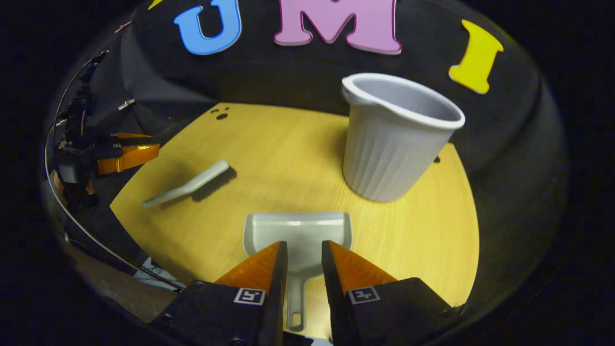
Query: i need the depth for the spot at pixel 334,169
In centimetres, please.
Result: 39.4 centimetres.
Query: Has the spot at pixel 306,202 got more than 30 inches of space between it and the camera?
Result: No.
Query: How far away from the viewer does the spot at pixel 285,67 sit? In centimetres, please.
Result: 42.9 centimetres.
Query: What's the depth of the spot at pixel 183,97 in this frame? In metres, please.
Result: 0.524 metres.
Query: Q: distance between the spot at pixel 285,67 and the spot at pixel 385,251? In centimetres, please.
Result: 56.3 centimetres.
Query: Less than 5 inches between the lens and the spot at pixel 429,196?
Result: No.
